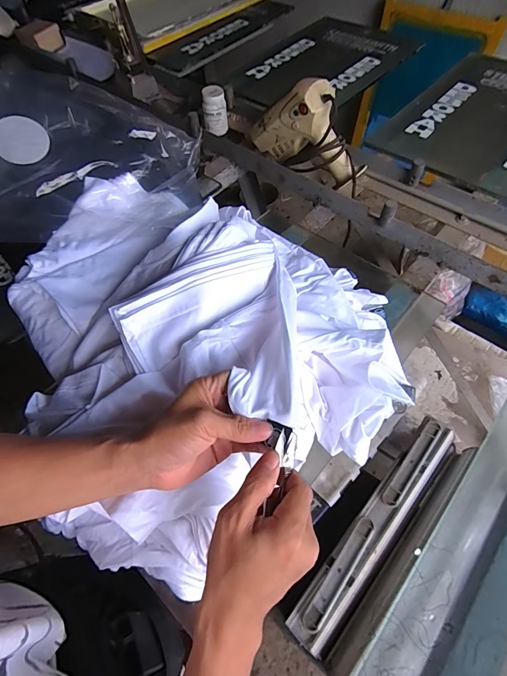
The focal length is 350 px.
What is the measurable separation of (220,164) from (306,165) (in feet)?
0.765

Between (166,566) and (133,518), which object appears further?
(166,566)

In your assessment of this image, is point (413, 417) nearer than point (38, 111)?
No

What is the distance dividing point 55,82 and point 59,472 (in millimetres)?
807

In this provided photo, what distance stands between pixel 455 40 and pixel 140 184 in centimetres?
188.4

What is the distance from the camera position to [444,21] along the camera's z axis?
163.6 centimetres

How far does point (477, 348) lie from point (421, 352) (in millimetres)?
200

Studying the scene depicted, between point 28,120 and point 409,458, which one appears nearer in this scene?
point 28,120

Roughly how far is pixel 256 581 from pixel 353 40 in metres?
1.600

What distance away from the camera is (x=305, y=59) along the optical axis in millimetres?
1203

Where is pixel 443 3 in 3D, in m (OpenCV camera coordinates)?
(0.892, -1.571, 1.650)

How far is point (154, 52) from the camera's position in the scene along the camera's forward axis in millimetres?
1315

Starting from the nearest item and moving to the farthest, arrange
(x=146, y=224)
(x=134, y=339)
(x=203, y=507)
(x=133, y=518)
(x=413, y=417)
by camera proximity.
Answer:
(x=133, y=518), (x=203, y=507), (x=134, y=339), (x=146, y=224), (x=413, y=417)

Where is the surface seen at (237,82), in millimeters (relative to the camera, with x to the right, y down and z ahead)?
(-53, -832, 1144)

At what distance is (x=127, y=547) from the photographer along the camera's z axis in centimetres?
36.4

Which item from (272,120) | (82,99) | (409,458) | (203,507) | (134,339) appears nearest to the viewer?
(203,507)

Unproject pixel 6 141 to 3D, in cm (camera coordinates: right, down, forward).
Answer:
(-42.8, -34.0, 60.8)

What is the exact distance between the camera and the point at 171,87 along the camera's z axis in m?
1.144

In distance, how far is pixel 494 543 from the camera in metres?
0.427

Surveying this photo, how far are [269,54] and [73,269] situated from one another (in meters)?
1.110

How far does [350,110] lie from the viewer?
204.7 cm

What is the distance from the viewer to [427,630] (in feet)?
1.255

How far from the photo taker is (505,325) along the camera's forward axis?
1.461m
